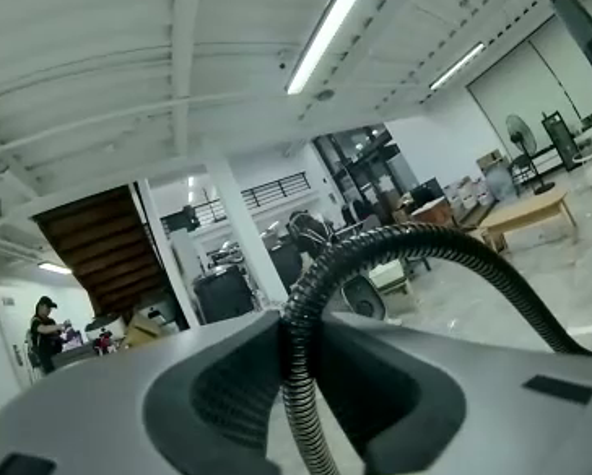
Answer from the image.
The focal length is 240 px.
Q1. Could you estimate how far the surface at (449,285) is from the camera?
A1. About 252 centimeters

Q2. Give the depth of the surface at (319,95) relative to the camera.
A2. About 232 centimeters

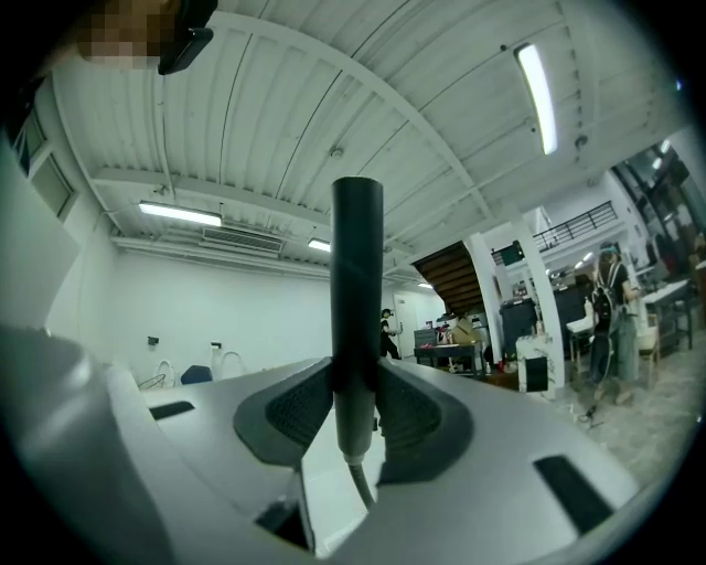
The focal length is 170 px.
Q3. Could you estimate how far the surface at (247,243) is from the camera?
A3. About 230 centimeters

Q4. Give the depth of the surface at (418,145) relative to the camera.
A4. About 133 centimeters

